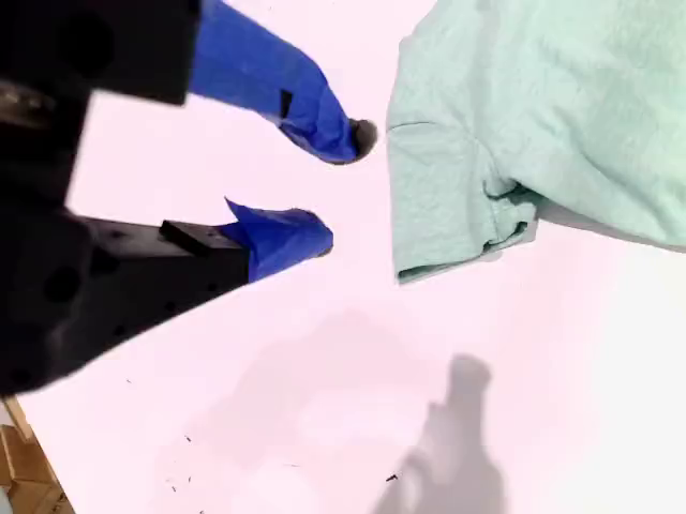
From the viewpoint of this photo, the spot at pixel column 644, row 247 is 0.120 m away.
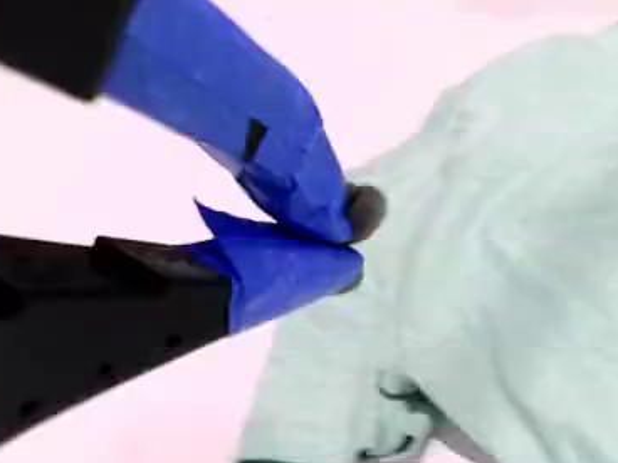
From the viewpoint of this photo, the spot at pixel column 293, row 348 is 0.204 m away.
